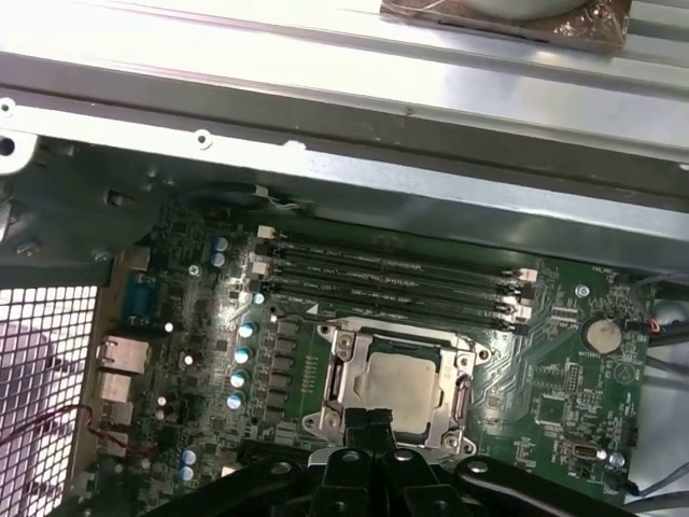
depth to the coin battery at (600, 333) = 24.4 centimetres
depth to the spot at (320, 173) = 10.4 centimetres
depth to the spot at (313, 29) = 28.1 centimetres
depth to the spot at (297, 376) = 25.0 centimetres
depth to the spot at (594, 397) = 24.9 centimetres
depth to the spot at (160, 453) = 24.9 centimetres
